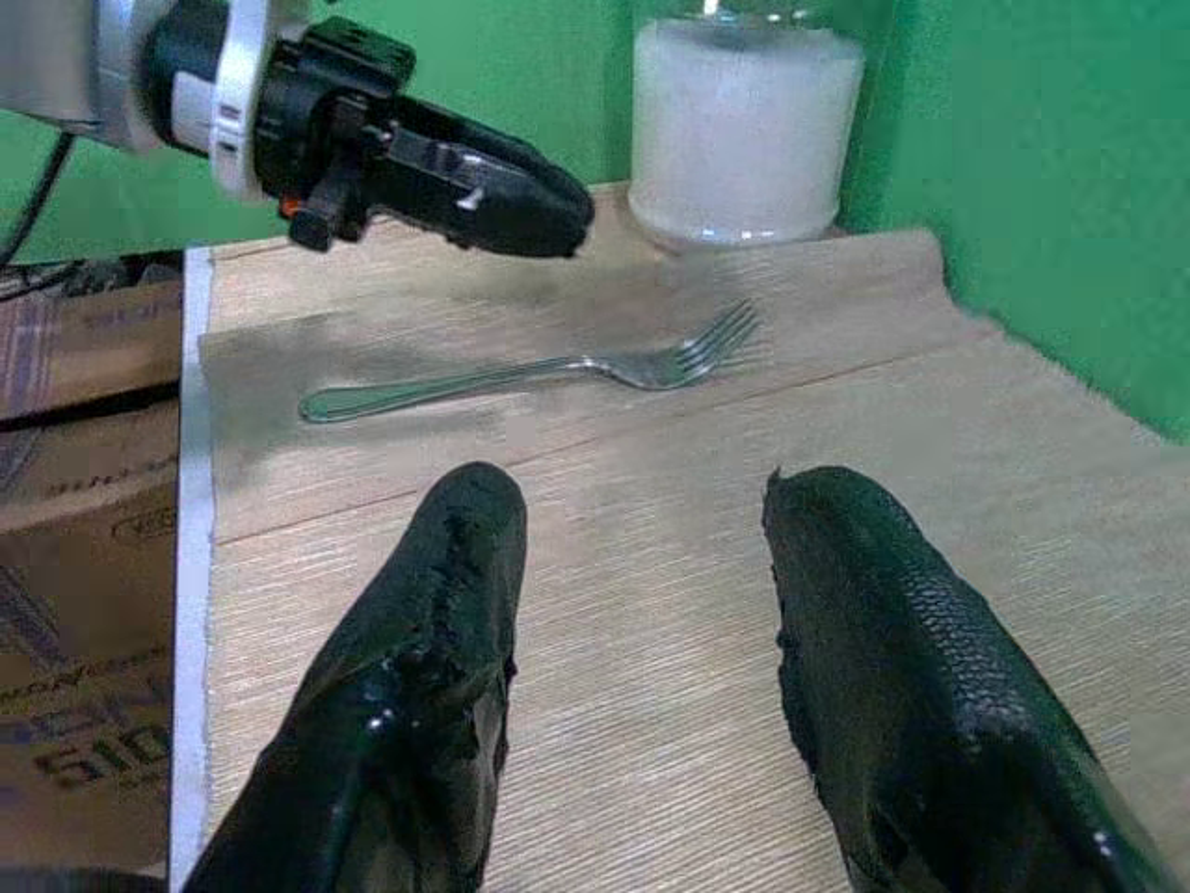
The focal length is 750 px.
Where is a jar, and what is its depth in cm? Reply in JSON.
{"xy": [746, 92], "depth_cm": 32.5}
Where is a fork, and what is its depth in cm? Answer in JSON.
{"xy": [683, 363], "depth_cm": 30.9}
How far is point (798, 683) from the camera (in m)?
0.10
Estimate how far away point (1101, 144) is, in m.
0.27
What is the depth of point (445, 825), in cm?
6.6
